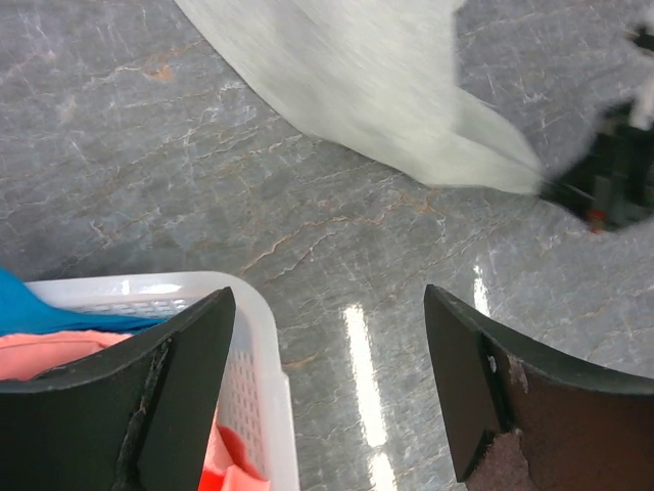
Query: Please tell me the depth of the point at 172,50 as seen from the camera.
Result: 33.6 centimetres.
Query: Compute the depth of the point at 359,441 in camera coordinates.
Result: 33.8 centimetres.
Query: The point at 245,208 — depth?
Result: 33.6 centimetres.
